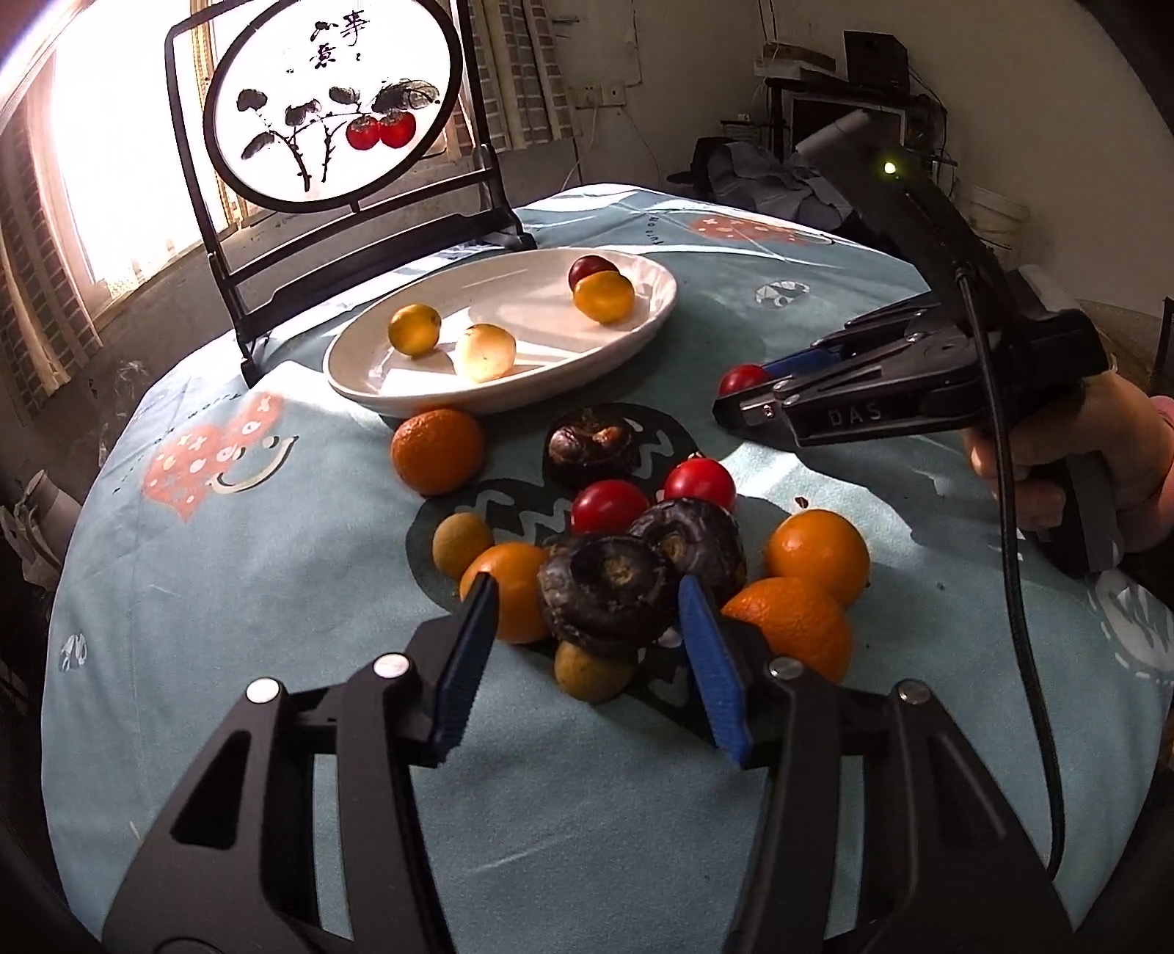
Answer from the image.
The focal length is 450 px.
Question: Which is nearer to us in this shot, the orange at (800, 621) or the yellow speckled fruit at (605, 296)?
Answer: the orange

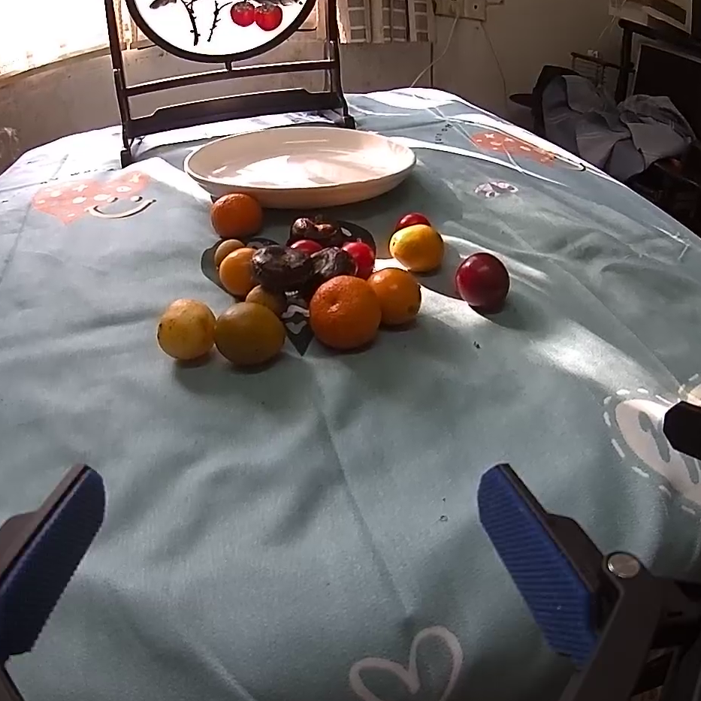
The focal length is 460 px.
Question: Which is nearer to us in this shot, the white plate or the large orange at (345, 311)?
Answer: the large orange

